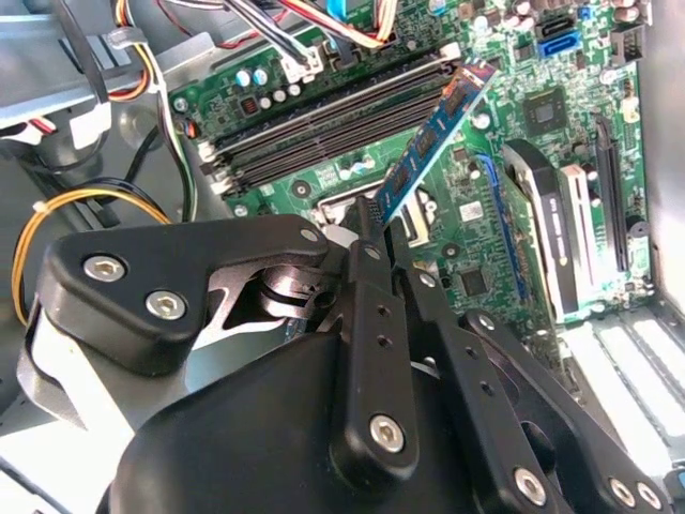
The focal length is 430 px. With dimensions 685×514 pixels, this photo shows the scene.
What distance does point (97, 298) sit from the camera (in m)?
0.068

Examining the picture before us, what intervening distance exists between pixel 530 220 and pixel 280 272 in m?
0.129

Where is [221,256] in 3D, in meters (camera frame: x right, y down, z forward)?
(-0.026, 0.001, 0.092)

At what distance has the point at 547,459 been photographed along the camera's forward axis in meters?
0.093

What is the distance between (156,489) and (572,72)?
0.257m

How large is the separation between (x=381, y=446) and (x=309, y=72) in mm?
192

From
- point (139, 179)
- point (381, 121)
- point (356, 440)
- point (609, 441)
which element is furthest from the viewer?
point (139, 179)

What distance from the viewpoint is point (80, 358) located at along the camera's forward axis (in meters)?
0.071

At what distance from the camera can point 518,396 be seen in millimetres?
105

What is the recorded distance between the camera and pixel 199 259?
8.8 centimetres

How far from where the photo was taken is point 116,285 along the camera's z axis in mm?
72

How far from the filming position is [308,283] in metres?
0.116

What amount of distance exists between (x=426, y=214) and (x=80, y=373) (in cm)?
22.5

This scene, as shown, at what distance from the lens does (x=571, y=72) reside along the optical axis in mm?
223

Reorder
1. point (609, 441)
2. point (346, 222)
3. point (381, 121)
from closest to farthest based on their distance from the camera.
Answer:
point (609, 441), point (346, 222), point (381, 121)

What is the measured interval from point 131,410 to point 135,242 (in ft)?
0.105

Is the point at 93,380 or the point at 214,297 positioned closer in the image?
the point at 93,380

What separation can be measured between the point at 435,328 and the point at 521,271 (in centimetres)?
18.0

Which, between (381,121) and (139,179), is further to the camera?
(139,179)

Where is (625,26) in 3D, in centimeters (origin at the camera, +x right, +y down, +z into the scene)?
(14.0, -11.2, 20.6)

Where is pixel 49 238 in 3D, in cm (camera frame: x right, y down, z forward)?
(-18.7, -1.0, 26.9)

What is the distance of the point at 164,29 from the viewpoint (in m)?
0.237

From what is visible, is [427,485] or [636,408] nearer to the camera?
[427,485]
